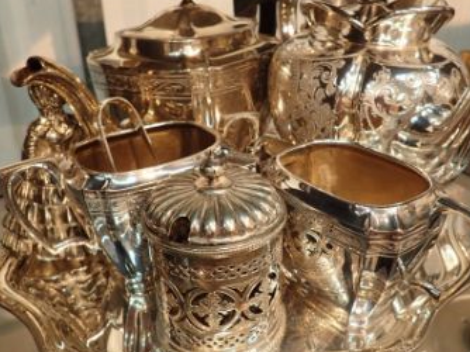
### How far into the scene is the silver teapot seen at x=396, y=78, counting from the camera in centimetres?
54.5

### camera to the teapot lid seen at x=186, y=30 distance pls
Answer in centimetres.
56.9

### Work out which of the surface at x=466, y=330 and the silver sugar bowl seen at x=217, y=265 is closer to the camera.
silver sugar bowl seen at x=217, y=265

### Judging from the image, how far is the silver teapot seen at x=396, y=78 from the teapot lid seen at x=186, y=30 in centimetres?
15.2

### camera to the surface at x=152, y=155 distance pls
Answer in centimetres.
52.2

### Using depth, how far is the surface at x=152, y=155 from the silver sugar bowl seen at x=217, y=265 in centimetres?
11.9

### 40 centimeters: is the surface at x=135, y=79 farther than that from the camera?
yep

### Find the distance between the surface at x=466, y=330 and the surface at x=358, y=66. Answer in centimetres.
19.0

